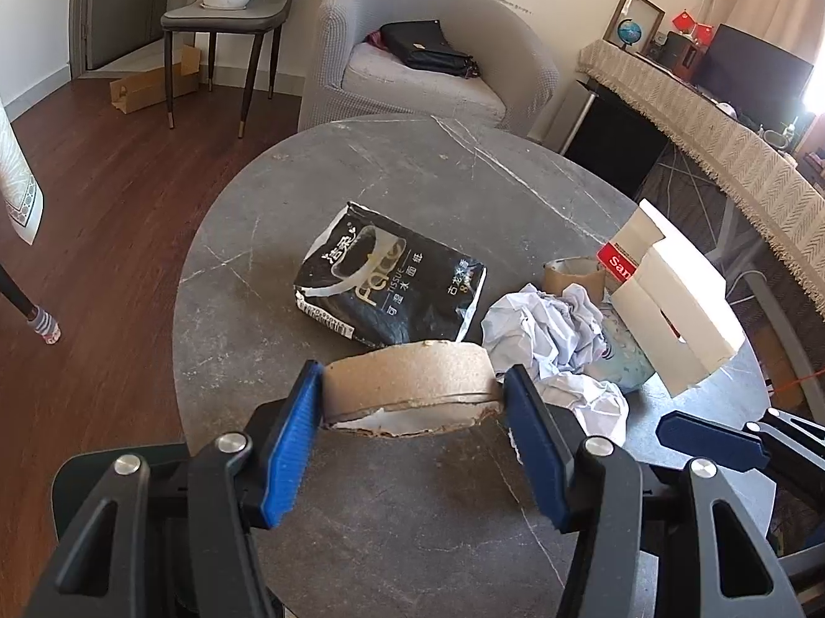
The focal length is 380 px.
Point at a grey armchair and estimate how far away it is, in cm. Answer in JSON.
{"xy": [417, 91], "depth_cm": 95.4}
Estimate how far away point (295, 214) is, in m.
0.21
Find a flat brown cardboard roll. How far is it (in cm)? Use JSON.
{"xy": [410, 381], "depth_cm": 9.9}
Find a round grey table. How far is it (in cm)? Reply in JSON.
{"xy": [417, 532], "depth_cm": 11.5}
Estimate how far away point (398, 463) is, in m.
0.13
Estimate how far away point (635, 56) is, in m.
1.09
